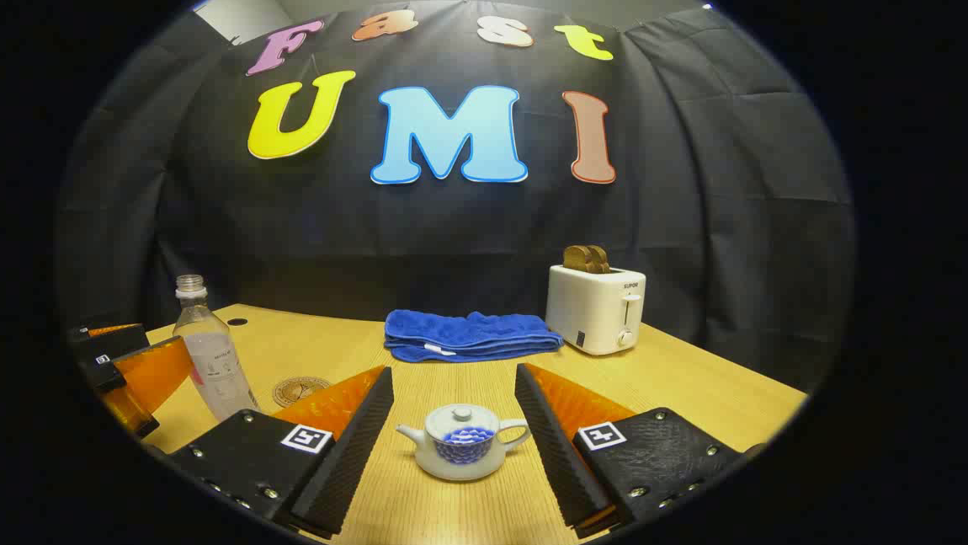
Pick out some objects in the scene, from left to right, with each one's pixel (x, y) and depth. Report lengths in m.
- yellow letter U: [266, 140], 0.572 m
- round woven coaster: [290, 390], 0.271 m
- blue towel: [411, 336], 0.477 m
- white blue teapot: [458, 441], 0.140 m
- blue letter M: [483, 116], 0.619 m
- brown letter I: [592, 164], 0.647 m
- white toaster: [594, 313], 0.412 m

